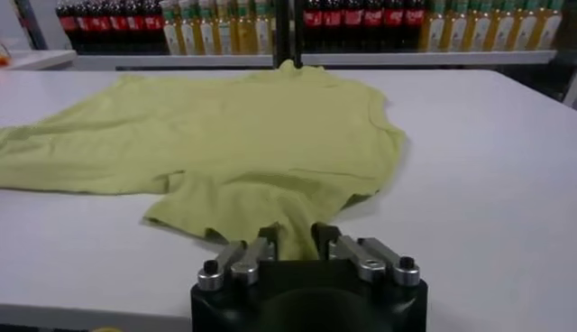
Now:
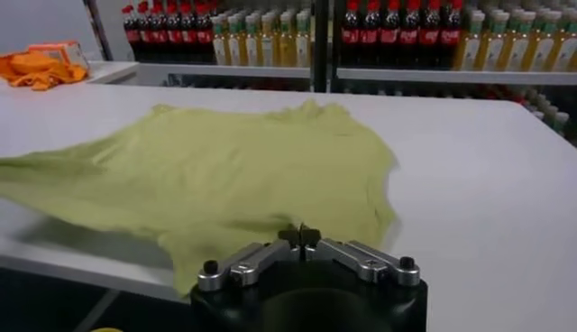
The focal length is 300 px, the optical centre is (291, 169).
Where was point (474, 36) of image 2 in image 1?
[438, 16]
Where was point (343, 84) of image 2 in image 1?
hidden
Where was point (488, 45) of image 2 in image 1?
[452, 25]
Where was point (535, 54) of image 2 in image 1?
[497, 33]
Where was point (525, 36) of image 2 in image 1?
[486, 15]
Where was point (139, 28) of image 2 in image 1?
[75, 14]
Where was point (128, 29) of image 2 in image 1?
[62, 15]
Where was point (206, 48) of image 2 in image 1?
[155, 36]
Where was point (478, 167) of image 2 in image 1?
[470, 132]
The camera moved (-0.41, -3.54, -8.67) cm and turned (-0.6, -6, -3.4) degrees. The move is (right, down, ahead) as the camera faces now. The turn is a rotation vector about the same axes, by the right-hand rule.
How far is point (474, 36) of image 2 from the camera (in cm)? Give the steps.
Same point in image 1: (438, 16)
Lens distortion: small
Without the rotation = (438, 16) rotated by (0.6, 6, 3.4) degrees = (490, 13)
Disparity in y = 13 - 36 = -23 px
Pixels from centre = 13 - 169 = -156 px
Depth = (focal length * move down - pixels from centre * move ahead) / disparity = (300 * (-3.54) - (-156) * (-8.67)) / (-23) = (-1062 - 1352.52) / (-23) = -2414.52 / (-23) = 105.0 cm
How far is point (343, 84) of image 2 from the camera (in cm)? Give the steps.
Same point in image 1: hidden, so can't triangulate
Depth by eye: about 126.6 cm
